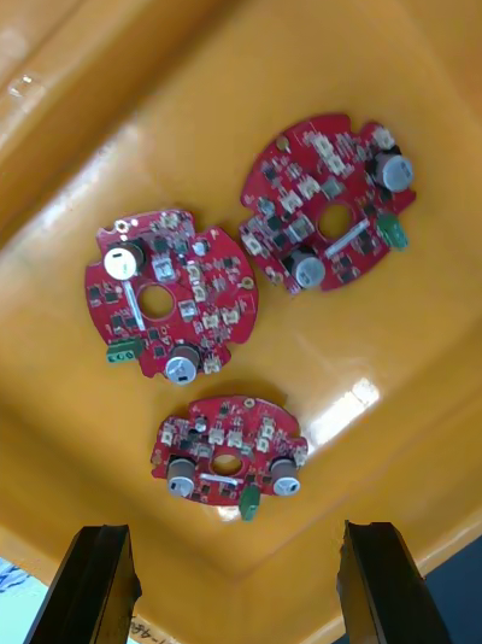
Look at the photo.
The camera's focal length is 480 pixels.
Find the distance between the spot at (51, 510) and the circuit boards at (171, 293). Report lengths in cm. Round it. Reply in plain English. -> The straight-line distance between the spot at (51, 510) and the circuit boards at (171, 293) is 13 centimeters.
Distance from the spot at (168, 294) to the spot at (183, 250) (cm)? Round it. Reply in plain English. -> A straight line from the spot at (183, 250) to the spot at (168, 294) would be 3 centimeters long.
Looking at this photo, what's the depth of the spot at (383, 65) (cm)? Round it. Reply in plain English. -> From the viewpoint of this photo, the spot at (383, 65) is 23 centimeters away.
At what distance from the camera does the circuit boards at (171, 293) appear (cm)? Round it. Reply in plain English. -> In this image, the depth of the circuit boards at (171, 293) is roughly 25 centimeters.
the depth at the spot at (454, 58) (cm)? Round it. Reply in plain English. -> The camera is separated from the spot at (454, 58) by 22 centimeters.
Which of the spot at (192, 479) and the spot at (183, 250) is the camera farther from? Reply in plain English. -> Of the spot at (192, 479) and the spot at (183, 250), the one sitting further away is the spot at (192, 479).
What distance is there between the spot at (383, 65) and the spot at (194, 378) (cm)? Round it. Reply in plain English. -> The distance from the spot at (383, 65) to the spot at (194, 378) is 18 centimeters.
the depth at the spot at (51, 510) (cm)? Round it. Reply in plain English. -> The spot at (51, 510) sits 26 centimeters from the camera.
